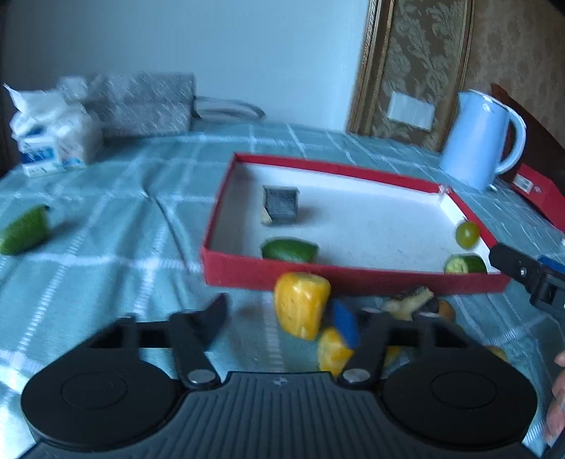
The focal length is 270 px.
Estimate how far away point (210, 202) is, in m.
0.279
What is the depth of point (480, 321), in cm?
18.4
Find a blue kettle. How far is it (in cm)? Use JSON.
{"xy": [480, 141], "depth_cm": 45.6}
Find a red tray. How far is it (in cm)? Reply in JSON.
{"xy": [353, 279], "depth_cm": 17.7}
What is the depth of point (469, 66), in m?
0.636
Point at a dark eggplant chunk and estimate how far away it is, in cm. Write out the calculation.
Pixel: (280, 204)
Opposite edges: (280, 224), (281, 186)
Apparent size = sqrt((281 - 280)^2 + (224 - 186)^2) = 38 px
Physical size: about 3.5 cm
Distance = focal length * physical size / apparent size = 270 * 3.5 / 38 = 24.9 cm
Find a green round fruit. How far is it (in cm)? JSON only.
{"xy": [467, 233], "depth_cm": 26.0}
